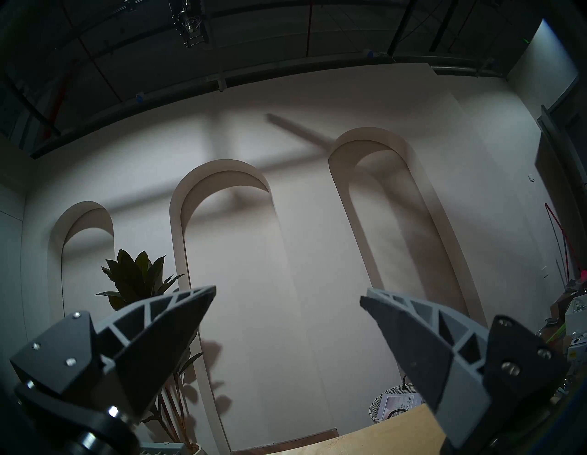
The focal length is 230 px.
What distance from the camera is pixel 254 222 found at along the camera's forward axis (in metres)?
1.83

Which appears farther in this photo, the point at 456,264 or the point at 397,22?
the point at 397,22

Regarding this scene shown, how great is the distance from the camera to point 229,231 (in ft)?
5.92

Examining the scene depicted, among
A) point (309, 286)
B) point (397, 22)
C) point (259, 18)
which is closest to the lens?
point (309, 286)

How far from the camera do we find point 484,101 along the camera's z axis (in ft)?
7.63

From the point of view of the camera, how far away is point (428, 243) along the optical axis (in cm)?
177.9

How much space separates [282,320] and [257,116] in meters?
1.70

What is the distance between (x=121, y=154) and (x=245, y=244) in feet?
4.62

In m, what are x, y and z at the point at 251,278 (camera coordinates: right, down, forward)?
(-0.302, 0.392, 1.697)

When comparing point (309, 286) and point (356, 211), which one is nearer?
point (309, 286)

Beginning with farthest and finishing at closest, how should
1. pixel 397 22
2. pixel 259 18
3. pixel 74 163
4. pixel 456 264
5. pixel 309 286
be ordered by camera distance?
pixel 397 22 → pixel 259 18 → pixel 74 163 → pixel 456 264 → pixel 309 286

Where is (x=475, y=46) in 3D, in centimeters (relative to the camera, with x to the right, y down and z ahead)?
(391.5, -384.4, 346.8)

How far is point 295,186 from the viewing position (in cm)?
171.7

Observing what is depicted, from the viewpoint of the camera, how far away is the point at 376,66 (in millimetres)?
2131

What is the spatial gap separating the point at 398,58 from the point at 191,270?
3.00m

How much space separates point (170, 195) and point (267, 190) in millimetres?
772

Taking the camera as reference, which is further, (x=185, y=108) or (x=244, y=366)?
(x=185, y=108)

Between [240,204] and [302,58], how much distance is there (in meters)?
1.65

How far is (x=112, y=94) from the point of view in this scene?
3.09 metres

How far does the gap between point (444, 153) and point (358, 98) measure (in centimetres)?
92.3

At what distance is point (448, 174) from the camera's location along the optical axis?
1754 mm

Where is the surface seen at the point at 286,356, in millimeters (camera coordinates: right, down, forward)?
(-30, 925, 1538)

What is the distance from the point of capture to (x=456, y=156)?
5.941 ft
